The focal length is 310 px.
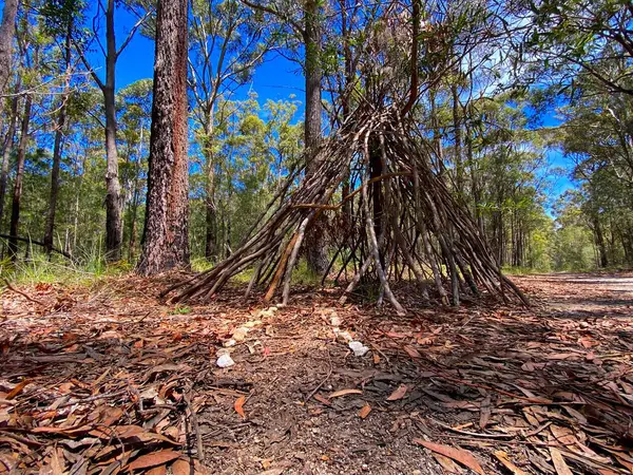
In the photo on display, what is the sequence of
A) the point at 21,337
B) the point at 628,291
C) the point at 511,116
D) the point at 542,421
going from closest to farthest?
the point at 542,421, the point at 21,337, the point at 628,291, the point at 511,116

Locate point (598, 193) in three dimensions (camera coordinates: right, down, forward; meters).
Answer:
(13.44, -2.08, 14.88)

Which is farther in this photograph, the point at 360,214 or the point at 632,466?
the point at 360,214

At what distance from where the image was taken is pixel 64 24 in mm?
7113

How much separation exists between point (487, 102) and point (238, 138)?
493 inches

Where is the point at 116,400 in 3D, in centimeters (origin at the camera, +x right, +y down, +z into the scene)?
(-60, 49, 95)

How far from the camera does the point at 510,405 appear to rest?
93 cm

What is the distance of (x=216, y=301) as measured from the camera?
2.33 metres

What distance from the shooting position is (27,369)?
112 centimetres

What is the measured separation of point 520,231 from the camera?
23344 mm

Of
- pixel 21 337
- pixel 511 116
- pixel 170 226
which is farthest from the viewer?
pixel 511 116

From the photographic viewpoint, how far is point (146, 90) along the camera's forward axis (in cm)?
1545

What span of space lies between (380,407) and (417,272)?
1.45m

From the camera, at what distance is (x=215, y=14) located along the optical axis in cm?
1216

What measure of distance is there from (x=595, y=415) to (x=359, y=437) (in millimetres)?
672

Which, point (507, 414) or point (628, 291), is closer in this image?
point (507, 414)

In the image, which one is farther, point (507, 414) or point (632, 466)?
point (507, 414)

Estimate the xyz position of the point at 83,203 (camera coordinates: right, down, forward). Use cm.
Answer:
(-1649, -243, 2216)

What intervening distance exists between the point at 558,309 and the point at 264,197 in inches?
745

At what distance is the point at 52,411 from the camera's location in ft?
2.92

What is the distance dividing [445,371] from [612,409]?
1.50 ft

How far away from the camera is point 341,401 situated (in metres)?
0.99

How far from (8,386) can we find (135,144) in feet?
73.6
